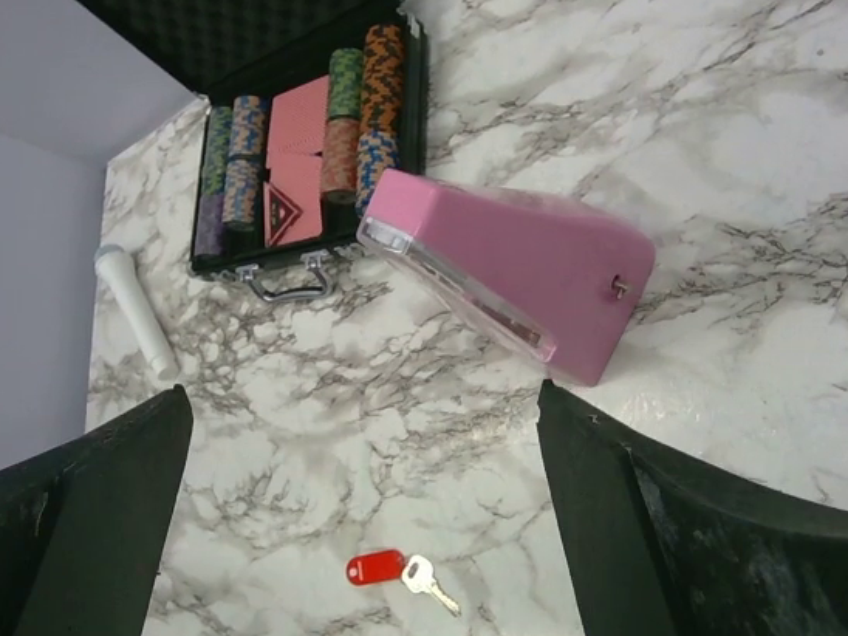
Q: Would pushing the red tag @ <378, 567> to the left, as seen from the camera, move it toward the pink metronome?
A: No.
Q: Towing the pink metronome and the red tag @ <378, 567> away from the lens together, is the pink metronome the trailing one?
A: Yes.
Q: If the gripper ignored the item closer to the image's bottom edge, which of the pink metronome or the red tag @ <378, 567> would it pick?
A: The pink metronome.
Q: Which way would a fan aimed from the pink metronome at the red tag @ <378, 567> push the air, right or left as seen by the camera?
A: Left.
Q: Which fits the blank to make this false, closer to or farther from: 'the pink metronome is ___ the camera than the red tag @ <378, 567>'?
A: Farther from.
